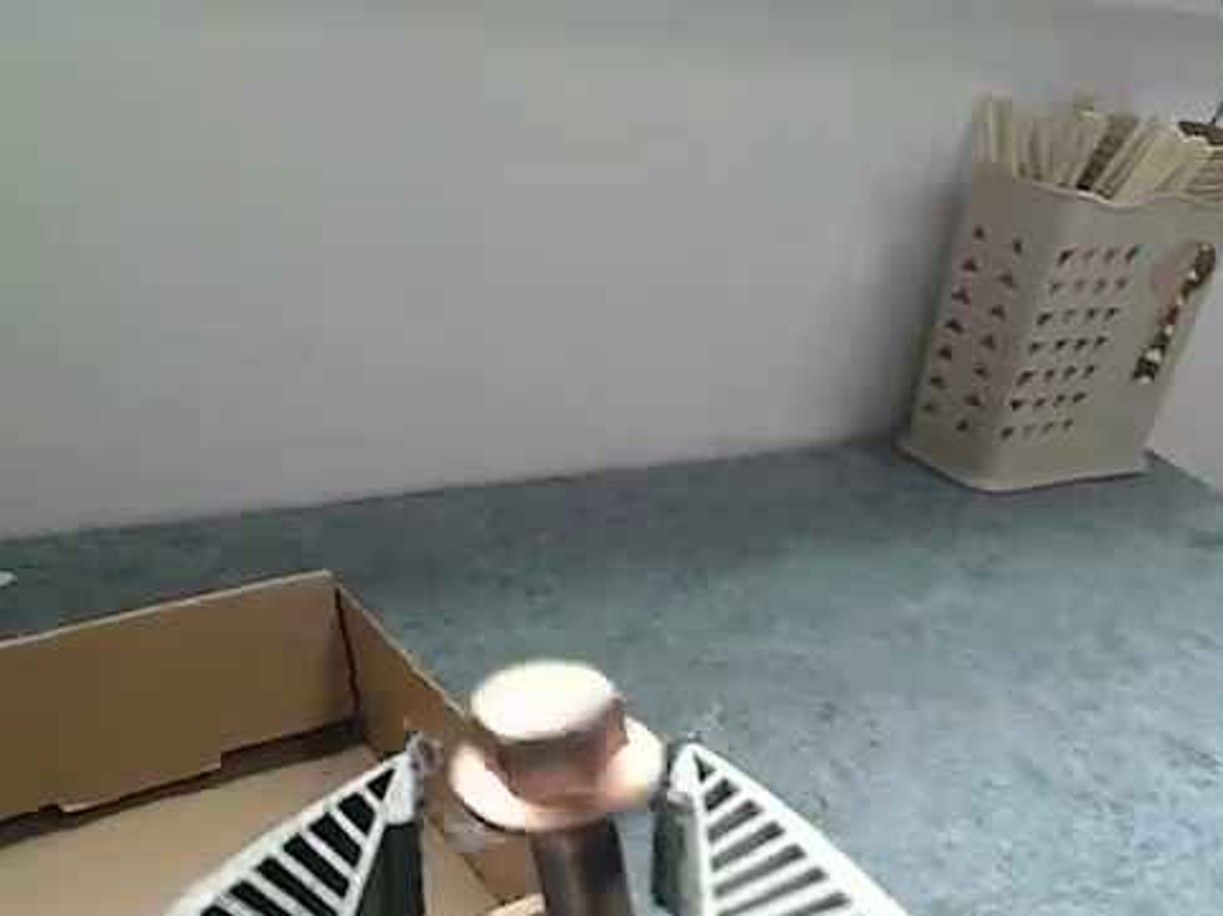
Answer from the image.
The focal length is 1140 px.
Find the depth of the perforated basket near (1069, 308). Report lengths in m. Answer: 0.587
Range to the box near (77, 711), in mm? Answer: 336
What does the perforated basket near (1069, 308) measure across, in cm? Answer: 14.3
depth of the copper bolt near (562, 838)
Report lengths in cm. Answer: 10.8
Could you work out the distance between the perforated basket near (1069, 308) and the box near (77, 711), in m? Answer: 0.522
